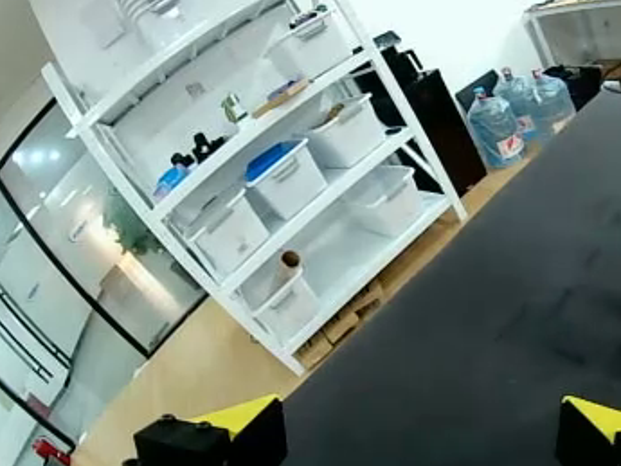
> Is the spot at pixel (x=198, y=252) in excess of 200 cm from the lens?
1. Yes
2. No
2
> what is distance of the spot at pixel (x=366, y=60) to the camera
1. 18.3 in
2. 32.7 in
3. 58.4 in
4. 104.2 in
3
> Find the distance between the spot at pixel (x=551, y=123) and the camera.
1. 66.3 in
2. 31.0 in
1
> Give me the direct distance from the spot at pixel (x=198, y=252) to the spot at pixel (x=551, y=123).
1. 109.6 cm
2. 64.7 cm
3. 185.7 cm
3
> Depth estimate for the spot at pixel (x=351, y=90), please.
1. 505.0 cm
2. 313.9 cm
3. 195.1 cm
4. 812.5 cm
3
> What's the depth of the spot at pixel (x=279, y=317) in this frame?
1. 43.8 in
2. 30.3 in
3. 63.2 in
3
